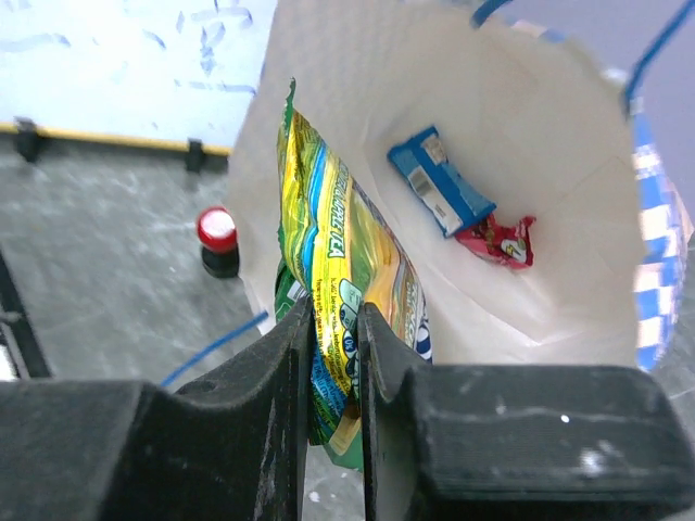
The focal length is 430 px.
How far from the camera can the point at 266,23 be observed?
1.350 feet

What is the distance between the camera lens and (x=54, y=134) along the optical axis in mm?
394

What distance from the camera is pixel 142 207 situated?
409 millimetres

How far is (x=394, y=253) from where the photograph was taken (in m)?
0.178

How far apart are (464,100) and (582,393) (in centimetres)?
44.4

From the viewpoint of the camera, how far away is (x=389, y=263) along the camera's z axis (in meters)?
0.169

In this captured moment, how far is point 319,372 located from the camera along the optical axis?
12.8 centimetres

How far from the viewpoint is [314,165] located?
0.159 m

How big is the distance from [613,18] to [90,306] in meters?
0.674

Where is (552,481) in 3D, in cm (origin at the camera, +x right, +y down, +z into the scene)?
(1.4, 1.6, 3.0)

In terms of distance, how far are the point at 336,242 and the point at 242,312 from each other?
10.79 inches

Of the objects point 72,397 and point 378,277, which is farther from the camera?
point 378,277

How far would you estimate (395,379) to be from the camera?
0.079 metres

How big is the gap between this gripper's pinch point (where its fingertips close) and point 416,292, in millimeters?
51

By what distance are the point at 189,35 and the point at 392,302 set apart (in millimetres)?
371

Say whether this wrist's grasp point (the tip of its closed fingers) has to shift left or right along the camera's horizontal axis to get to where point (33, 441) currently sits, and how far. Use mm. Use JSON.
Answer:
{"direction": "left", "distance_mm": 21}

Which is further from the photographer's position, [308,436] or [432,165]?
[432,165]

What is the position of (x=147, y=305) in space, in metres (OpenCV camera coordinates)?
(-0.185, 0.043, 0.376)

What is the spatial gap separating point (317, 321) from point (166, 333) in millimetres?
291

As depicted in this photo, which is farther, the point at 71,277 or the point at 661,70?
the point at 661,70

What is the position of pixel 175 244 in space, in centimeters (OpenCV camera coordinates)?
(-17.0, -1.2, 40.2)

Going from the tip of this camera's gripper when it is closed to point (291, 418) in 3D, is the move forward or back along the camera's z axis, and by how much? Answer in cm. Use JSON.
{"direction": "back", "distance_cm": 4.5}

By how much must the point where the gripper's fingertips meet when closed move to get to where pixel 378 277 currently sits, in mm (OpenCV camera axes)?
(11, -10, 6)

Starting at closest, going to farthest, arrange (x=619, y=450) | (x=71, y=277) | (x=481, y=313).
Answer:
(x=619, y=450) < (x=71, y=277) < (x=481, y=313)

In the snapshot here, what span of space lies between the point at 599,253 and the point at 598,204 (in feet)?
0.174

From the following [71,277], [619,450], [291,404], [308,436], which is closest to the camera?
[619,450]

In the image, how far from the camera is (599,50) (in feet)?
1.845
